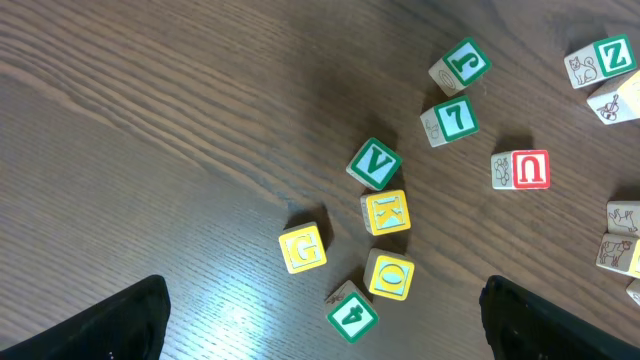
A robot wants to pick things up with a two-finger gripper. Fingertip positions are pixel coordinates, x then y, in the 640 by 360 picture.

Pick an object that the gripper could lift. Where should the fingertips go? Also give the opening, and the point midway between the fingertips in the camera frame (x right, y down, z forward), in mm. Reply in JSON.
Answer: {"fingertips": [[511, 133], [513, 209]], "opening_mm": 65, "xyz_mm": [162, -8, 274]}

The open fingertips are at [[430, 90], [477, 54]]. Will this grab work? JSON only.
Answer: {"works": true}

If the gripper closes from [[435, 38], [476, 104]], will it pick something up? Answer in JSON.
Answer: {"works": true}

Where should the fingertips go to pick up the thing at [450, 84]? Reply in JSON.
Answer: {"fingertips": [[411, 76], [493, 71]]}

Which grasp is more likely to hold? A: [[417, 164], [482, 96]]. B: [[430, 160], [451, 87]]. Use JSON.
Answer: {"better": "A", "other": "blocked"}

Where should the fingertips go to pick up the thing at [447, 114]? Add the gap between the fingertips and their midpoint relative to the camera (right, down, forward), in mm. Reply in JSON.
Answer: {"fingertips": [[405, 138], [482, 114]], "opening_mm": 70, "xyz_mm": [102, -46, 272]}

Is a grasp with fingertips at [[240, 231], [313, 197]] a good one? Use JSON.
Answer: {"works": false, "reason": "slips"}

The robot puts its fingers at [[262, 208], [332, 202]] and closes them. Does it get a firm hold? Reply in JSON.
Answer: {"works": false, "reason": "slips"}

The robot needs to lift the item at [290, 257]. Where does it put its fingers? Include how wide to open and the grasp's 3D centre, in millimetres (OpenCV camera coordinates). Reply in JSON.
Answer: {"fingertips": [[272, 253], [333, 233]], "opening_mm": 52, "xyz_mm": [-16, 51, 265]}

